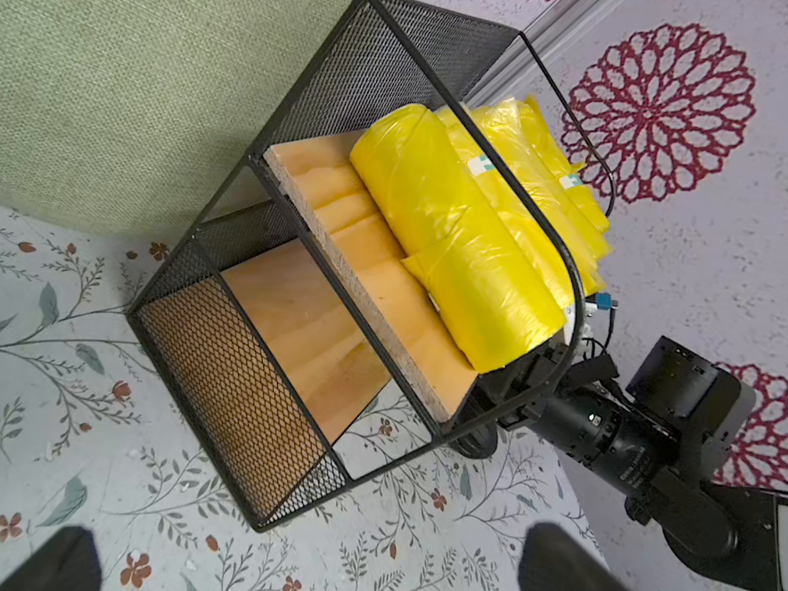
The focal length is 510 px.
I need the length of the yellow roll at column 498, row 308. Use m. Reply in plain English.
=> It measures roughly 0.131 meters.
